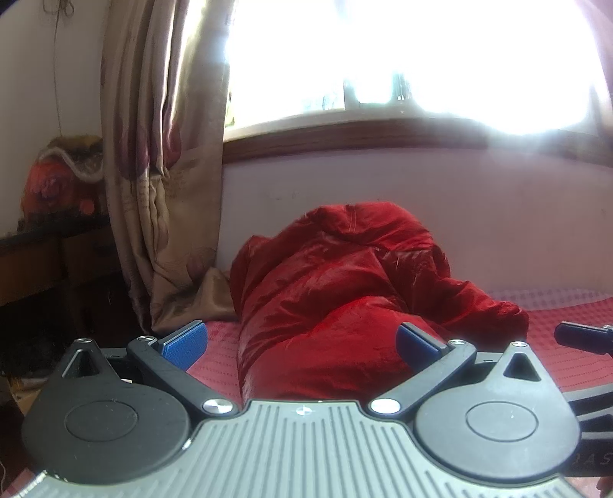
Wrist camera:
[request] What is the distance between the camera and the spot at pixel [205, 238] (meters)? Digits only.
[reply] 0.610
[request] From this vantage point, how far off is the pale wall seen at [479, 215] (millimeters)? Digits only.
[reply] 467
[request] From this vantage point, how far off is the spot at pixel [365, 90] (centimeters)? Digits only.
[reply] 56.4
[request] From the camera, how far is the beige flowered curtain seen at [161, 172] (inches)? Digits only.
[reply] 21.1
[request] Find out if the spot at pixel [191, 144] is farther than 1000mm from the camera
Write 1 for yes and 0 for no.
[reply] 0
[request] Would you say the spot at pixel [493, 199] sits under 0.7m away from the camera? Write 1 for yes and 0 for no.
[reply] 1
